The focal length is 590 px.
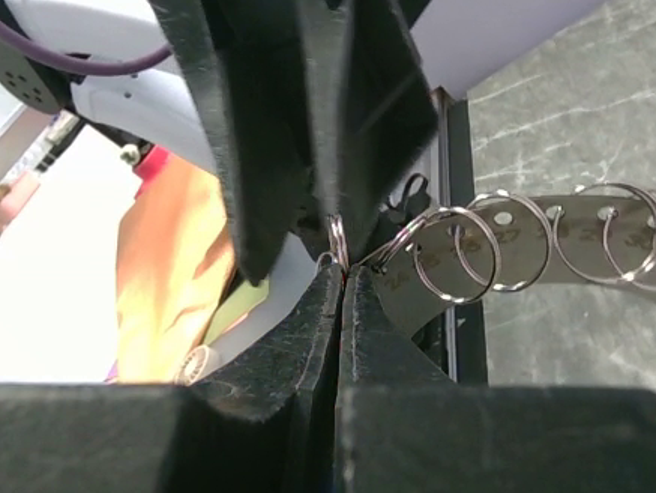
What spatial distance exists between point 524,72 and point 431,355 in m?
0.35

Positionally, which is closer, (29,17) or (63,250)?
(29,17)

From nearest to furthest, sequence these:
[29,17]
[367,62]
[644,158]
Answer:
[367,62] → [29,17] → [644,158]

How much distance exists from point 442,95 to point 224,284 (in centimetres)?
39.1

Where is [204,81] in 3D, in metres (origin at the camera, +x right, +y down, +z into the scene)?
(-0.041, -0.055, 0.195)

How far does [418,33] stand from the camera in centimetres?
69.4

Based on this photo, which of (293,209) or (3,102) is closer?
(293,209)

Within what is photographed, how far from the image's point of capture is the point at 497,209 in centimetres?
13.9

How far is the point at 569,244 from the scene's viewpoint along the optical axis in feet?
0.46

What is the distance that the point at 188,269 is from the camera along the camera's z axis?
2.840 feet

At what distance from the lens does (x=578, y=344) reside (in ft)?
1.28

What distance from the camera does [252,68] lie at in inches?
8.26

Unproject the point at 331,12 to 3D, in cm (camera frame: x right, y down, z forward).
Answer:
(0.1, -7.3, 18.0)

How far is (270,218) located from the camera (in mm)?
194

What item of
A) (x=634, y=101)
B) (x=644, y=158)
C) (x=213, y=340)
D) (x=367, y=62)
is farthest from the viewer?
(x=213, y=340)

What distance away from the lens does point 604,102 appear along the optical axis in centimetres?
51.2

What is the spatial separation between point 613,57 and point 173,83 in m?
0.41

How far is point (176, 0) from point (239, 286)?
0.64m

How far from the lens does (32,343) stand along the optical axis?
180.4cm

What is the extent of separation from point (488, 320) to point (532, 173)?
0.505 ft

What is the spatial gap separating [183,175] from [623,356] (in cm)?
78.7

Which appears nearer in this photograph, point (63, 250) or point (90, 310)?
point (90, 310)

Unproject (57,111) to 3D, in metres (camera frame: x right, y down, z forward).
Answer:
(-0.217, -0.108, 0.480)
